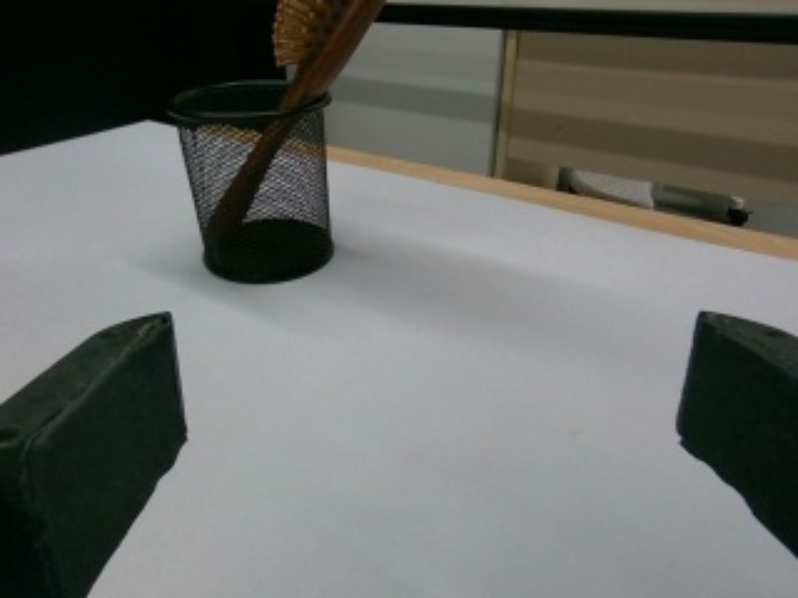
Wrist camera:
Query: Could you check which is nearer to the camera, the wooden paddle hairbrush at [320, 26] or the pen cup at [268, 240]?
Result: I'd say the wooden paddle hairbrush.
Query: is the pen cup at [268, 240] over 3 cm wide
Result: Yes
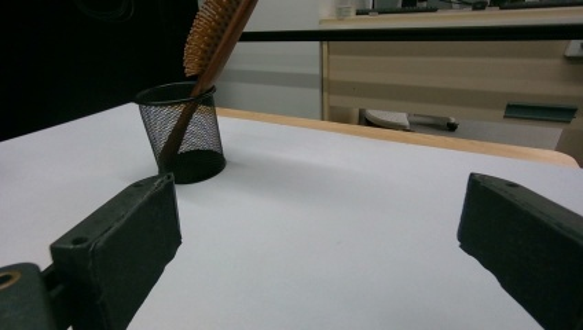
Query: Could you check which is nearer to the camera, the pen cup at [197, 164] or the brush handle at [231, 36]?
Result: I'd say the brush handle.
